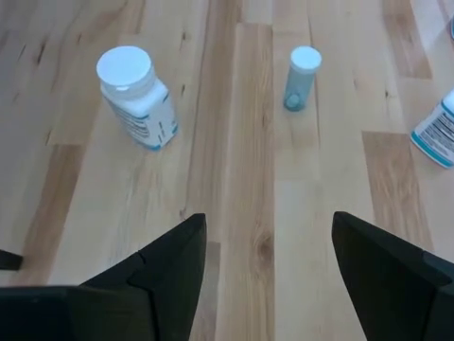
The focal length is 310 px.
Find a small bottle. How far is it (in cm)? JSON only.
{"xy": [306, 58], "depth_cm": 25.8}
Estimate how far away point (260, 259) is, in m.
0.246
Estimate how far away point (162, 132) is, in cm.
26.9
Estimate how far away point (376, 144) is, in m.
0.296
